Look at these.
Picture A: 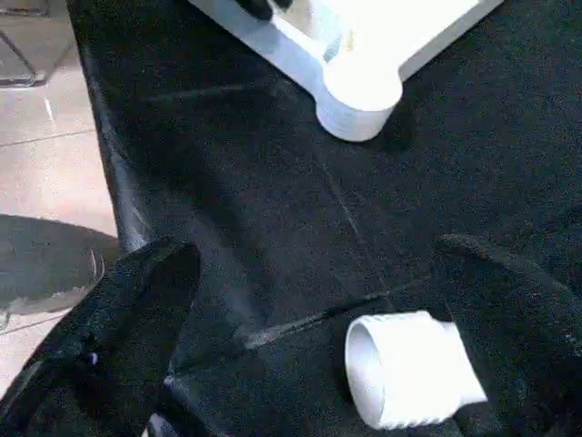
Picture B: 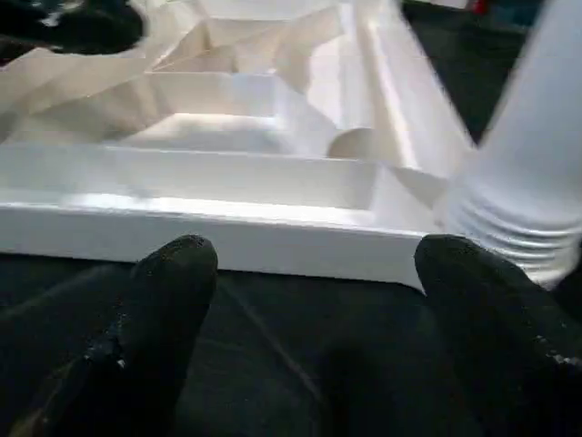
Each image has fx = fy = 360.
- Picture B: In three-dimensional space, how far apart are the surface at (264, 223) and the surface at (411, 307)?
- 99mm.
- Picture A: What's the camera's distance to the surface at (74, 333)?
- 61mm.
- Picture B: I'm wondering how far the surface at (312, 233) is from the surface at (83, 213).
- 124mm.
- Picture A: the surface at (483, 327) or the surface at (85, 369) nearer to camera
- The surface at (85, 369).
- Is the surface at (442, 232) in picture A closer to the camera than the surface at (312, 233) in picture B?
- No.
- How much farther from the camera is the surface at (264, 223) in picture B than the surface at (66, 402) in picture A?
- 127mm.
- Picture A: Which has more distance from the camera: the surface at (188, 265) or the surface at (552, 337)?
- The surface at (188, 265).
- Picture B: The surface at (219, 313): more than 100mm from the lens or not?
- Yes.
